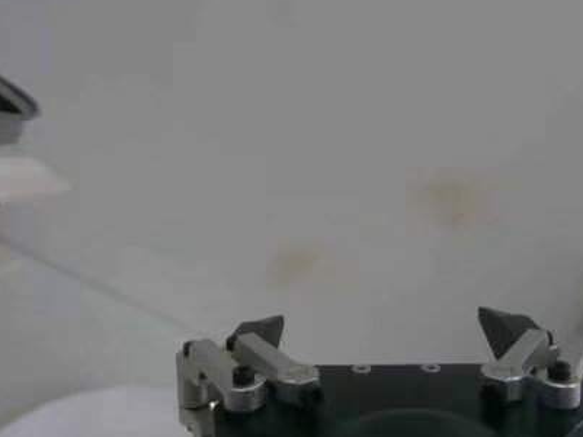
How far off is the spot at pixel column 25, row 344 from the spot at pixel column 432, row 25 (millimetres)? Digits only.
580
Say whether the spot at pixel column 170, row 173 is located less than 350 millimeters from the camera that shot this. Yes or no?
No
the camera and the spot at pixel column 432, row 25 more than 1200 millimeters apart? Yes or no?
No
